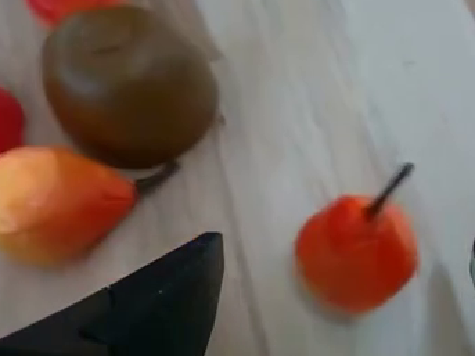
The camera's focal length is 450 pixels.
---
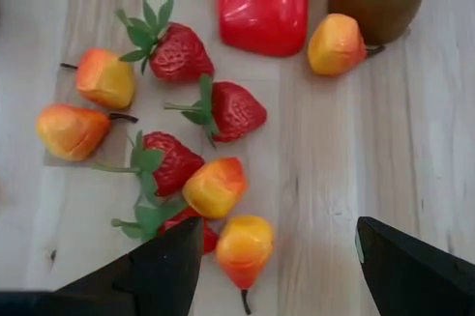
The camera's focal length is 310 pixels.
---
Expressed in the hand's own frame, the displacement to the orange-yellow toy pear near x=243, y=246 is 14mm to the left, 26mm down and 29mm forward.
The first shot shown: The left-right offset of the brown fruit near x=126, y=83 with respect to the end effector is 60mm to the left.
